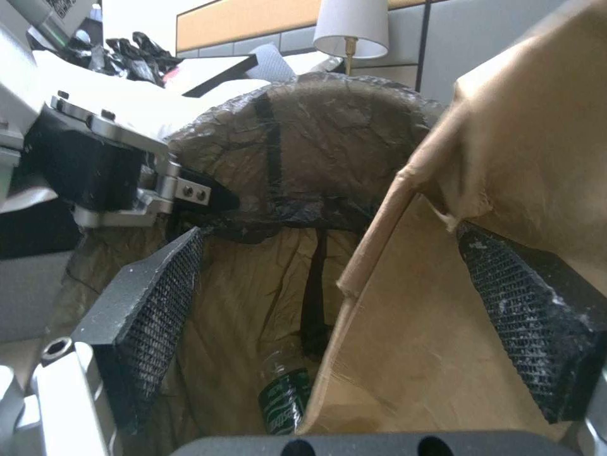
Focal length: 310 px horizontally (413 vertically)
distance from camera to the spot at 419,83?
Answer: 42.7 inches
